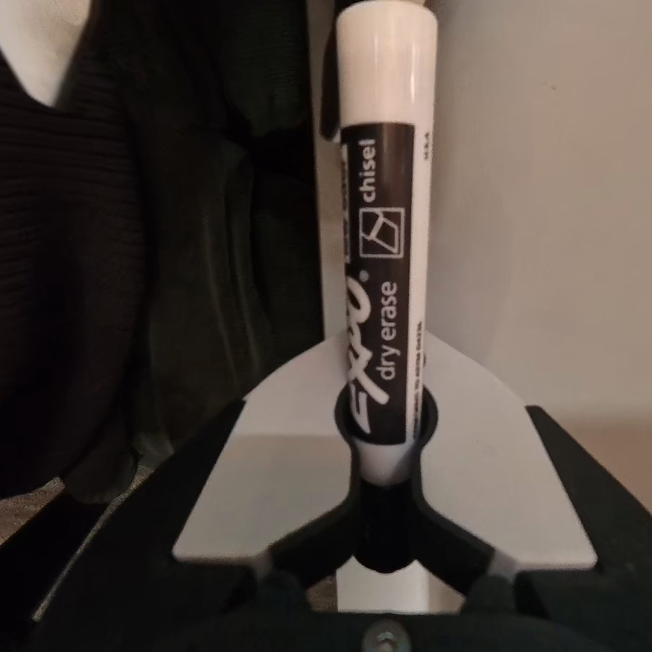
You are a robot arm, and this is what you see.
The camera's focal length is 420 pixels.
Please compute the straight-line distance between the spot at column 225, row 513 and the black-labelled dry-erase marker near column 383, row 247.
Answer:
approximately 5.5 cm
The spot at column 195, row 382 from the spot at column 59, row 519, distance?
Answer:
approximately 18.6 cm
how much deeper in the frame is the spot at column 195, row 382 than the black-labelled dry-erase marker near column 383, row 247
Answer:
approximately 19.2 cm
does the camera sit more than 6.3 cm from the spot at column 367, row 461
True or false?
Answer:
true
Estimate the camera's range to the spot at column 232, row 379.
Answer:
approximately 26.8 cm
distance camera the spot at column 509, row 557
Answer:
approximately 5.8 cm
